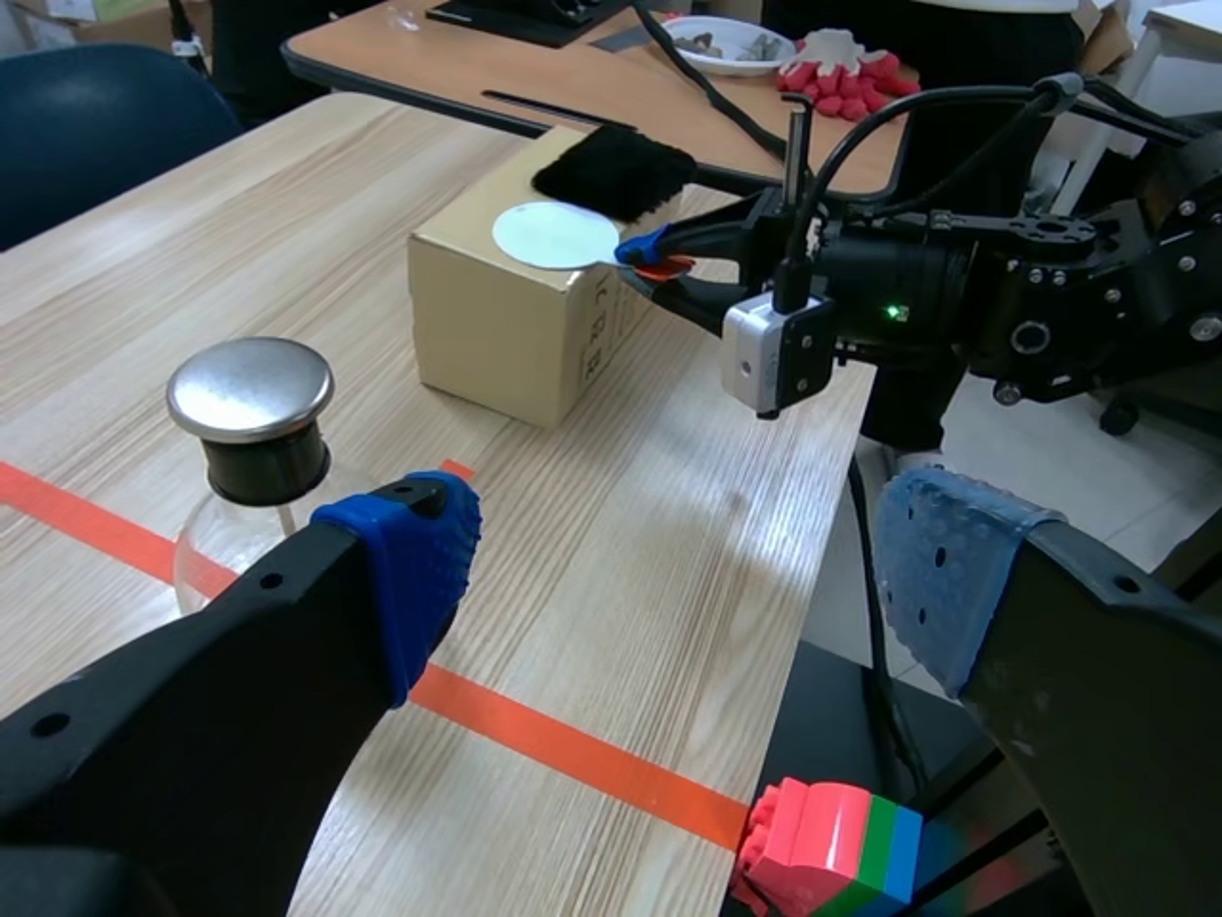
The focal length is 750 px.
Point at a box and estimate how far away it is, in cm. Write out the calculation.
Position in the image: (516, 335)
Edges: (473, 185), (565, 416)
Apparent span = √((565 − 473)² + (416 − 185)²) = 249 px
Physical span ≈ 14.5 cm
Distance from the camera = focal length × physical span / apparent span = 750 × 14.5 / 249 = 43.7 cm
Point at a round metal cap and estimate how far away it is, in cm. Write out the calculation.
Position in the image: (249, 390)
Edges: (167, 391), (333, 391)
Apparent span = 333 − 167 = 166 px
Physical span ≈ 4.9 cm
Distance from the camera = focal length × physical span / apparent span = 750 × 4.9 / 166 = 22.1 cm
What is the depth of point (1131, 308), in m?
0.299
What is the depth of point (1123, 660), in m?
0.079
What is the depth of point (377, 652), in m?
0.104
